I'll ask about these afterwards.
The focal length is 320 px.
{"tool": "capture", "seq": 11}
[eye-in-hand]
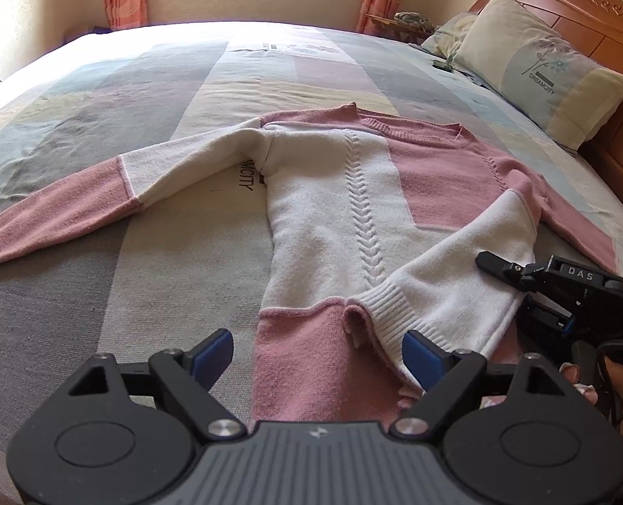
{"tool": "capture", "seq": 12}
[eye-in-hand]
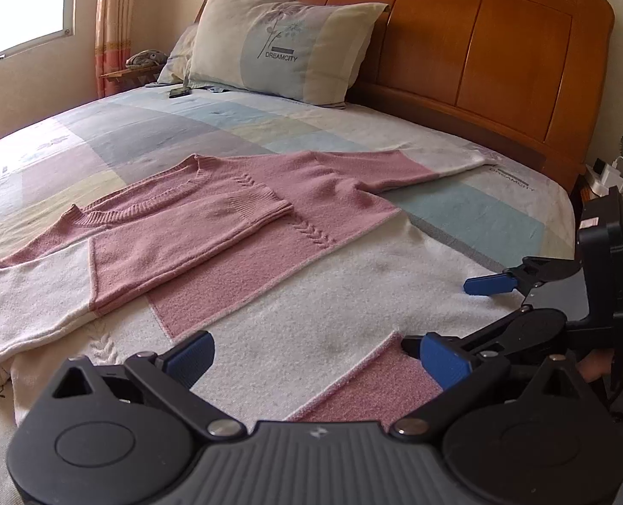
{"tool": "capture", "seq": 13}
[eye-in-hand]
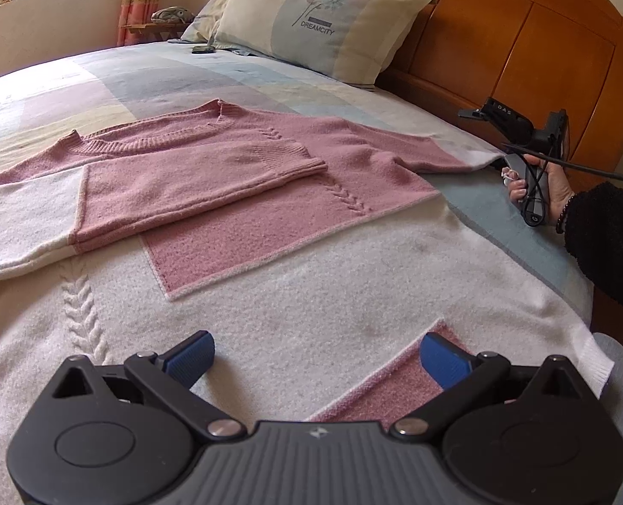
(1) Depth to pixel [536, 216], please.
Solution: 365 mm
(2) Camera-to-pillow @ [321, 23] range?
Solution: 702 mm
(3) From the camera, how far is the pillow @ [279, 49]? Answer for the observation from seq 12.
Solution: 777 mm
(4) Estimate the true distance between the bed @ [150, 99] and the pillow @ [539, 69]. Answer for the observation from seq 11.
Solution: 1031 mm
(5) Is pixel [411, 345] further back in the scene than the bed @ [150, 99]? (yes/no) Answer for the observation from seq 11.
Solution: no
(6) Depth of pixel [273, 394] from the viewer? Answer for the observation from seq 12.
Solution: 194 mm
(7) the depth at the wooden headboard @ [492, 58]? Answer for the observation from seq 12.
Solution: 622 mm
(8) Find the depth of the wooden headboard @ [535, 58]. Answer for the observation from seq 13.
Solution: 558 mm
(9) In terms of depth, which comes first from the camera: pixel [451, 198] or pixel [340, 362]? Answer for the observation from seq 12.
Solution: pixel [340, 362]
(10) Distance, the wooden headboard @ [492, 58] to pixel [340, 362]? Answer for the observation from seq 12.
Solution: 850 mm
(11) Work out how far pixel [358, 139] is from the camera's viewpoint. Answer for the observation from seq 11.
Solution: 393 mm
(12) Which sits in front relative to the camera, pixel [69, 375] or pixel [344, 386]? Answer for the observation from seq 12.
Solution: pixel [69, 375]
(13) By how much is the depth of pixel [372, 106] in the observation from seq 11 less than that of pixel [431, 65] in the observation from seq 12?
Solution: 228 mm
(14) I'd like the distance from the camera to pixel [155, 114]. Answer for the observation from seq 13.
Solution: 362 mm
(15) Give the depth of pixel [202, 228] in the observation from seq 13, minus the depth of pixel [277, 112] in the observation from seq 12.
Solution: -513 mm
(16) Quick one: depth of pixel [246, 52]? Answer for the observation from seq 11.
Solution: 680 mm
